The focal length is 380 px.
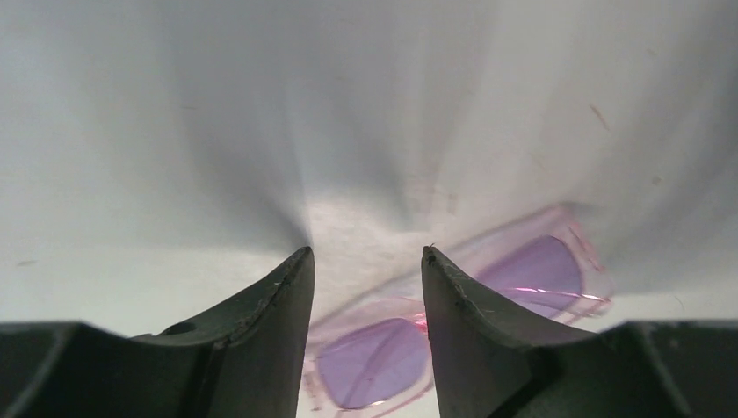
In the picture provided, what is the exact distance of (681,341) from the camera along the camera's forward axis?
0.032 m

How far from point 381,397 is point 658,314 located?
19.3cm

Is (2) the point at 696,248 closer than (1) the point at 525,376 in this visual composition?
No

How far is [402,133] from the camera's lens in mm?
132

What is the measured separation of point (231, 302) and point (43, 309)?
100 mm

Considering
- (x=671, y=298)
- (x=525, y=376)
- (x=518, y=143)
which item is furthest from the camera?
(x=671, y=298)

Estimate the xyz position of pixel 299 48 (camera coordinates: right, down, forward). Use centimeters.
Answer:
(-2.0, -4.7, 11.0)

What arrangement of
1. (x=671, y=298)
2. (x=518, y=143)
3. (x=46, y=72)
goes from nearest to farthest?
(x=46, y=72), (x=518, y=143), (x=671, y=298)

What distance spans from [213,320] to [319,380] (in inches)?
5.56

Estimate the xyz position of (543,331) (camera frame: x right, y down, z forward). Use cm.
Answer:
(3.1, 2.2, 6.7)

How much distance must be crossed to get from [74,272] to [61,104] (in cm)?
6.2

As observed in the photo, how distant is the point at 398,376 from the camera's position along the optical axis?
21.6cm

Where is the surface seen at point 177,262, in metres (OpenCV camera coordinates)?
(-0.071, 0.020, 0.140)

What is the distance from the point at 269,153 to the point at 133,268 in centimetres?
6.7

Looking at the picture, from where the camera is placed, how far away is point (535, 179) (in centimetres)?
15.8

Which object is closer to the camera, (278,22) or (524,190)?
(278,22)

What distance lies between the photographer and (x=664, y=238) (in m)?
0.203

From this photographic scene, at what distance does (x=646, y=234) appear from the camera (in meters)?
0.198

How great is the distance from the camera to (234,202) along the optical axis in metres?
0.132

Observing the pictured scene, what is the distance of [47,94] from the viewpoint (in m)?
0.101

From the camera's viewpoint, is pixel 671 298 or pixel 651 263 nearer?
pixel 651 263

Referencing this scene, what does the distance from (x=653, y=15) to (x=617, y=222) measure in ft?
0.318

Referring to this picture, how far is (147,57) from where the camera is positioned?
0.334 ft
